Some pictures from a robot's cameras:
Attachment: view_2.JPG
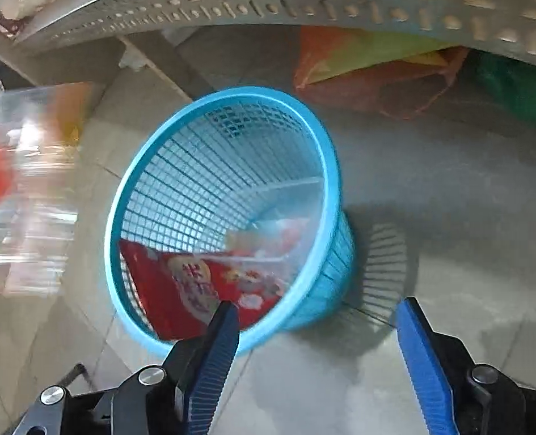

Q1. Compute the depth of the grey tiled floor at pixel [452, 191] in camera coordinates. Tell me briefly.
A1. Its depth is about 33.5 cm.

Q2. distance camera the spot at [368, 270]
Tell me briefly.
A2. 35.6 cm from the camera.

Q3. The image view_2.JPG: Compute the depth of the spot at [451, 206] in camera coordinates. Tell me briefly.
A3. It's roughly 33.2 cm from the lens.

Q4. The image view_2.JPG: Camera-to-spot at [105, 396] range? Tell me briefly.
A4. Somewhere near 7.6 cm.

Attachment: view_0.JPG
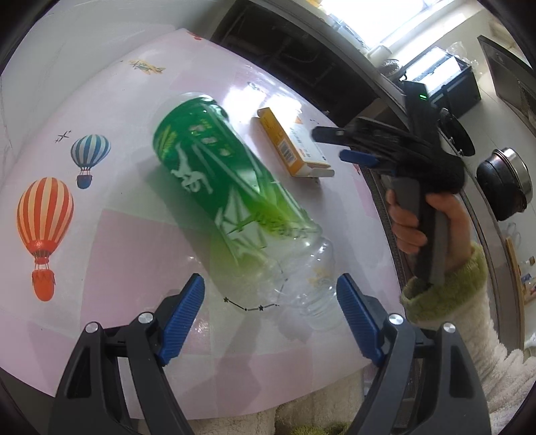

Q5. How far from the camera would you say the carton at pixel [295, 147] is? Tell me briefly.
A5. Estimated at 25.9 cm.

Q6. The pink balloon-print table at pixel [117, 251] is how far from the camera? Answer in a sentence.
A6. The camera is 11.5 cm from the pink balloon-print table at pixel [117, 251].

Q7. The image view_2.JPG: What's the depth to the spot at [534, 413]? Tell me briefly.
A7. Roughly 5.4 cm from the viewpoint.

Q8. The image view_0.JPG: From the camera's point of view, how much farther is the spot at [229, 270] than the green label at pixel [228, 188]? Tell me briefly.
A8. My estimate is 3.6 cm.

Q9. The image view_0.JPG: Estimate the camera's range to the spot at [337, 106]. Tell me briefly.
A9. Its depth is about 126.8 cm.

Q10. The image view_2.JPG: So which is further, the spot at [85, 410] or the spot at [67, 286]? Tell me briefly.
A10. The spot at [67, 286], it's more distant.

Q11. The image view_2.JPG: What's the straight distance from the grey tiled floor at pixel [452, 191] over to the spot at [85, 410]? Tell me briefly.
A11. 36.8 cm or so.

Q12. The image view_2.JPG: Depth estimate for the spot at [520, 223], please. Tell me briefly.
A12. Close to 29.2 cm.

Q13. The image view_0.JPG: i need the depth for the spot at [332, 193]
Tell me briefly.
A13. Looks like 31.9 cm.

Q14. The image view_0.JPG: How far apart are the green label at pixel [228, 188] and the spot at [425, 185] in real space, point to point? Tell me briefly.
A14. Roughly 17.4 cm in a straight line.

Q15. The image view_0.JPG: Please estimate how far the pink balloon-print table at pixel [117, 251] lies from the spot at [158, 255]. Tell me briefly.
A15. 3.2 cm or so.

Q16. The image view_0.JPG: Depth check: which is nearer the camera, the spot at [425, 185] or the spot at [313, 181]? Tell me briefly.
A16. It looks like the spot at [425, 185] is nearer.

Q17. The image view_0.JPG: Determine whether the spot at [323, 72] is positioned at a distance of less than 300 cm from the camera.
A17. yes

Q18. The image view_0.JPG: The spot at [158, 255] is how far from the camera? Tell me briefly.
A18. About 13.3 cm from the camera.

